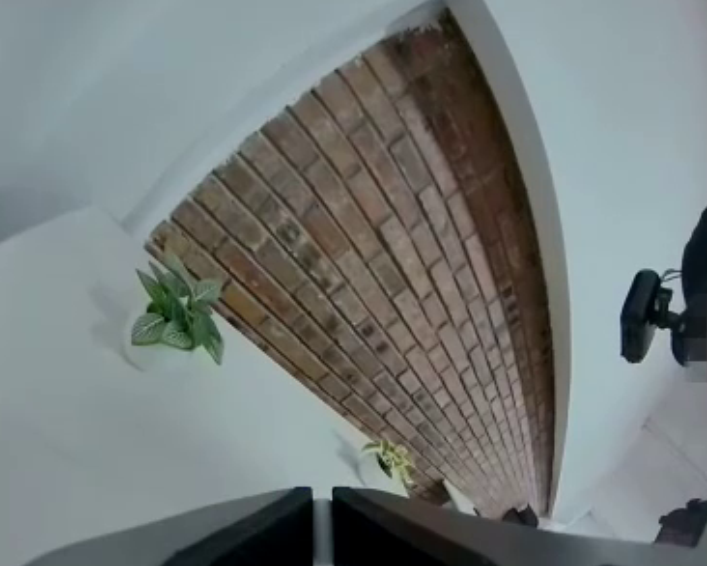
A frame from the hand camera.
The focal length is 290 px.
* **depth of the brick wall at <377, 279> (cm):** 69
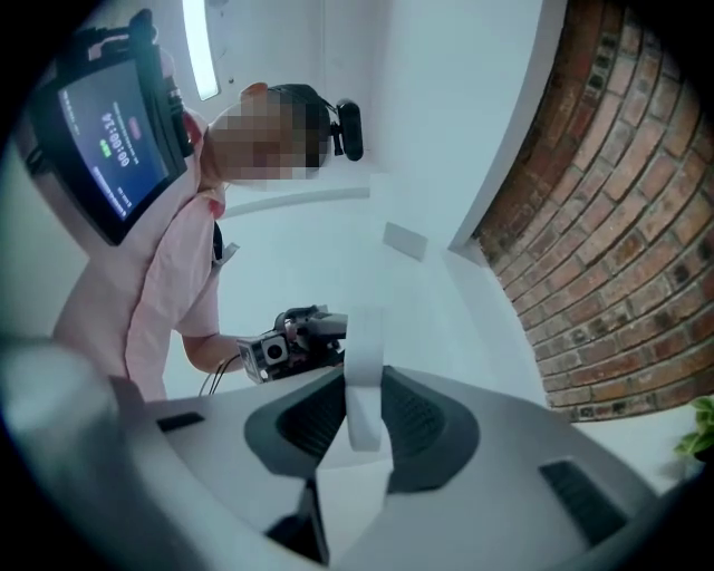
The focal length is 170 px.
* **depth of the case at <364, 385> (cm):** 10
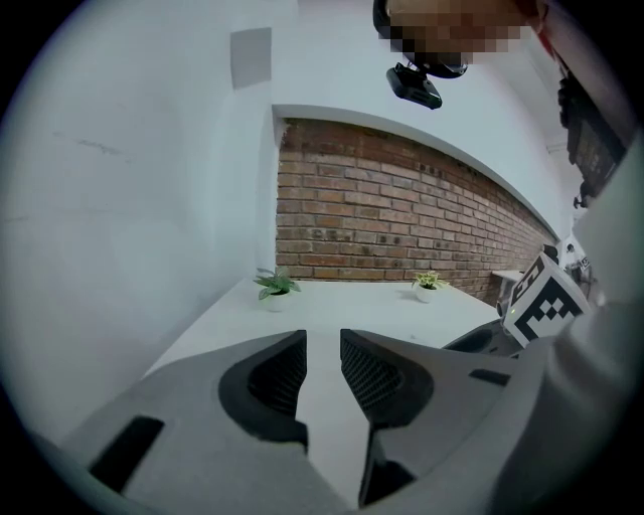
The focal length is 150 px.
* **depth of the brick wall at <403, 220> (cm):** 69
